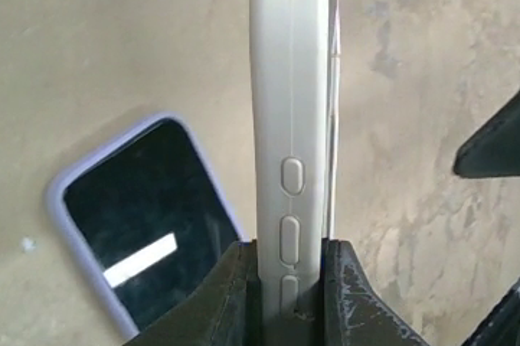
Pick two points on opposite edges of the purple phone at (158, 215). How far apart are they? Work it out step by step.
Actual size: about 7.4 cm
Opposite edges: (79, 264), (213, 182)
Apparent size = sqrt((213 - 79)^2 + (264 - 182)^2) = 157 px
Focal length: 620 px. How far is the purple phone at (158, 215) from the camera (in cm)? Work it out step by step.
Distance = focal length * actual size / apparent size = 620 * 7.4 / 157 = 29.2 cm
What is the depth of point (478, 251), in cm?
54.3
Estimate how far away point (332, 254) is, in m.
0.127
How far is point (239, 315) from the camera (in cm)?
9.8
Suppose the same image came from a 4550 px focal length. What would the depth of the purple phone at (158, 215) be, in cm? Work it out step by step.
Distance = focal length * actual size / apparent size = 4550 * 7.4 / 157 = 214.5 cm
